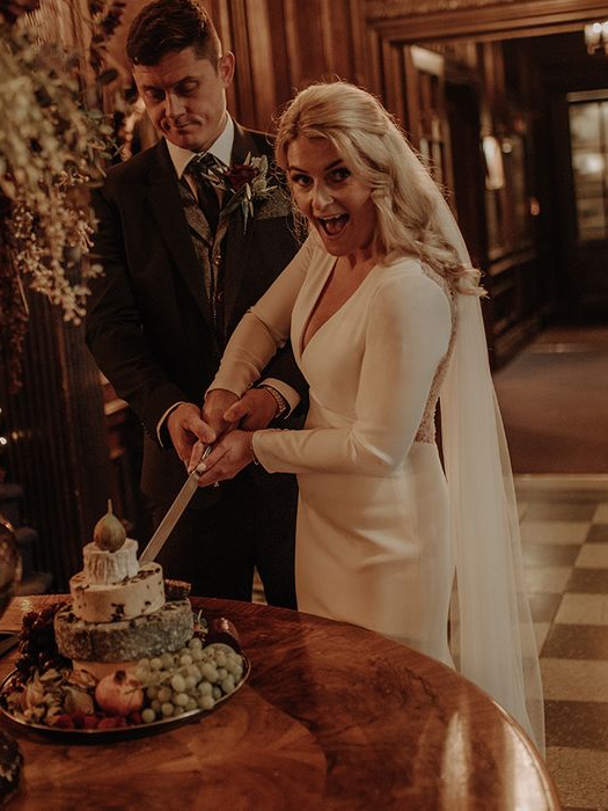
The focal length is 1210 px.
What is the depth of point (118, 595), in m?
1.64
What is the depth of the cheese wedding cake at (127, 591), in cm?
164.6
